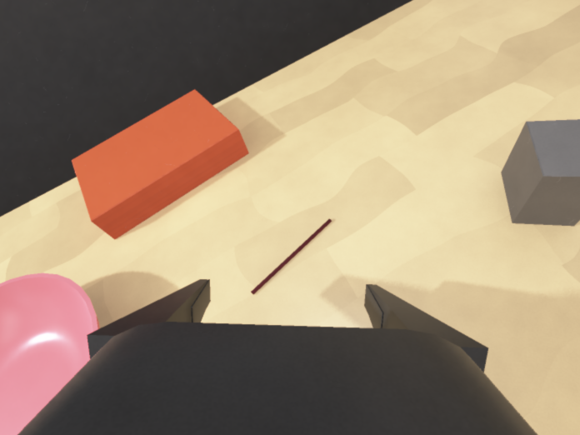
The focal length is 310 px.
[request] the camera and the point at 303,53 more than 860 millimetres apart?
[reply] No.
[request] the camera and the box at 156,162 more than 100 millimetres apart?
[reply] Yes.
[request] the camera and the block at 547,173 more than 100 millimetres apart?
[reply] Yes.
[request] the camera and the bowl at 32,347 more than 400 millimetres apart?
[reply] No.
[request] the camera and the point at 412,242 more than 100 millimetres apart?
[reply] Yes.
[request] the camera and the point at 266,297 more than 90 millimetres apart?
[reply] Yes.
